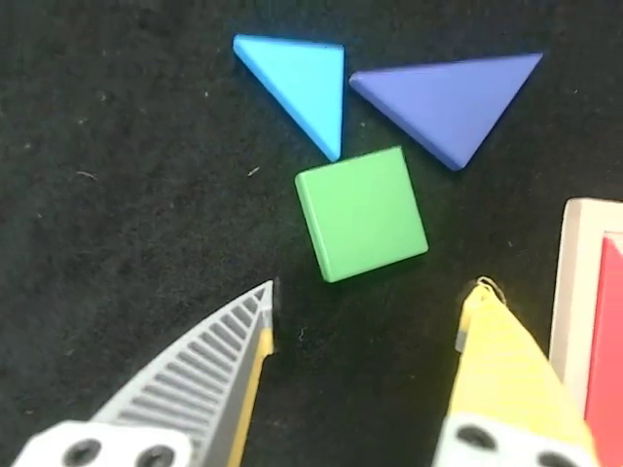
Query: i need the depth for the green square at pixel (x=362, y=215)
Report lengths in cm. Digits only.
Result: 13.9
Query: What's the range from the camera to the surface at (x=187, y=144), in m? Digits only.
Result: 0.138
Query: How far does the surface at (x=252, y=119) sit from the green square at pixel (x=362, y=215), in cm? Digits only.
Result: 4.7
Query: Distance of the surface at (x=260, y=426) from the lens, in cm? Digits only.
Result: 14.3
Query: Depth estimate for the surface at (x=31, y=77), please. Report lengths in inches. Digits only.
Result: 5.2
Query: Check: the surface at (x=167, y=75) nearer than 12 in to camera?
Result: Yes
